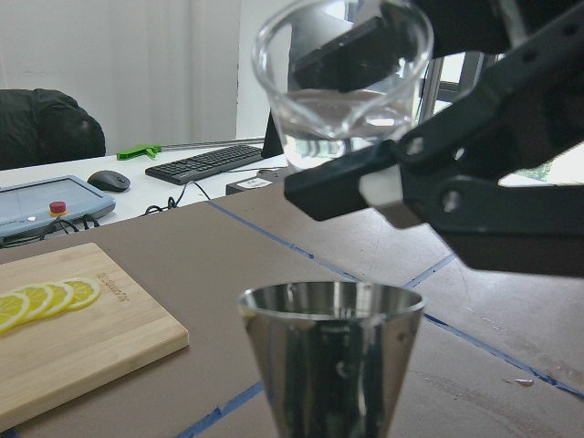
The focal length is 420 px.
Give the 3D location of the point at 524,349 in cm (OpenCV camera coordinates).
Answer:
(25.2, 14.0, 46.0)

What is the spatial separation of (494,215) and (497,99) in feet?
0.10

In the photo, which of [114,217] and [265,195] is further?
[114,217]

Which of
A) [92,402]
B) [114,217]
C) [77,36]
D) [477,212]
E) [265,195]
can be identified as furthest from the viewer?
[77,36]

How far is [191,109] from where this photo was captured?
2.52 meters

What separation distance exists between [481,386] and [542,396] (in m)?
0.06

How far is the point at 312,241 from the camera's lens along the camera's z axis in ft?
2.17

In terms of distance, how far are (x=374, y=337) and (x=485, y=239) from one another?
0.127 ft

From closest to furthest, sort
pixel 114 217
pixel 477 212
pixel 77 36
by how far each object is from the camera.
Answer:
pixel 477 212 → pixel 114 217 → pixel 77 36

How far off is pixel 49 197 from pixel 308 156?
0.91 m

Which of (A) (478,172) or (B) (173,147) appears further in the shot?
(B) (173,147)

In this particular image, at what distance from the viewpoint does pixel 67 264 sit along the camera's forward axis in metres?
0.51

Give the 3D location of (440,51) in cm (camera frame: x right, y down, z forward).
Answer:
(6.1, -7.0, 17.4)

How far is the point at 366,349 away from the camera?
0.360 ft

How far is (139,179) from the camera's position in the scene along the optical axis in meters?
1.16

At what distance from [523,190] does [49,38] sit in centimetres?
263.0

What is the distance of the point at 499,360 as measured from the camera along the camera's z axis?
441 mm

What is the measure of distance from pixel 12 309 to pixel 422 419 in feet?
1.29

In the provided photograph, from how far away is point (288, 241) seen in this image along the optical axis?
65.6 centimetres

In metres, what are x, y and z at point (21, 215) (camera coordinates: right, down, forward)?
(-0.529, -0.011, 0.826)

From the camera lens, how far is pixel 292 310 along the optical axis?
163 millimetres

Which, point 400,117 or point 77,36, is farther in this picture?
point 77,36

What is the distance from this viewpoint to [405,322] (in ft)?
0.37
